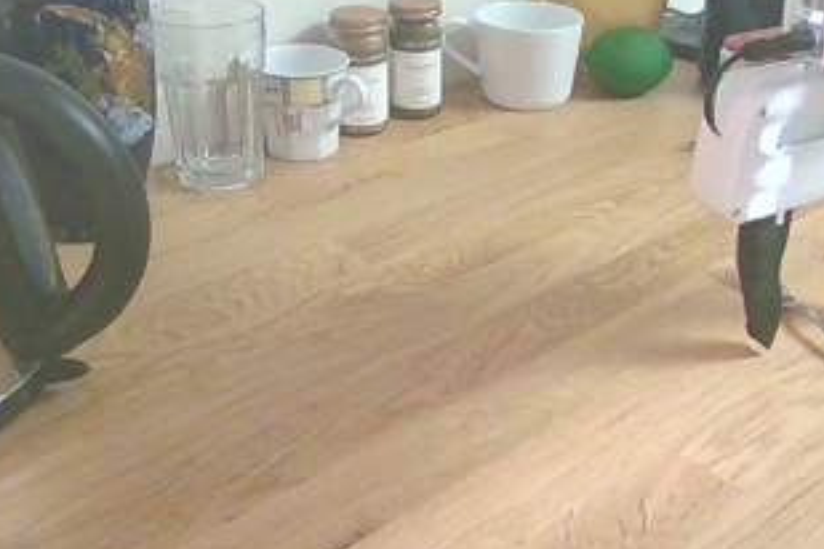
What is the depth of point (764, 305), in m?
0.609
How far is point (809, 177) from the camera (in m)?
0.567
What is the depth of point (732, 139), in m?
0.532
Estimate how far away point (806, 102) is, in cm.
54.4
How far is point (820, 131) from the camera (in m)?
0.558
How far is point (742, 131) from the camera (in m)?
0.529
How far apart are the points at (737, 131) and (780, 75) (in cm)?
3.7
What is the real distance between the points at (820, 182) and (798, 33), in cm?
8.6
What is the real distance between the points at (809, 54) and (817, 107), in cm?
2.9
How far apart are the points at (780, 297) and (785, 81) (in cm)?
14.1
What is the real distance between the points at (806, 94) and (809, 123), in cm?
2.1
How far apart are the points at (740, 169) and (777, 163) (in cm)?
2.6
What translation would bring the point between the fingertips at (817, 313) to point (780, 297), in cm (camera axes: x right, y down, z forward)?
-3.3, -1.5, -4.2
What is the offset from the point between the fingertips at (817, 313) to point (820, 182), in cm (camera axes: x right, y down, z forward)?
-1.9, -8.1, -7.5
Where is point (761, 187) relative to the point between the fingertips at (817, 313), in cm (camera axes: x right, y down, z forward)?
-5.6, -7.9, -9.7
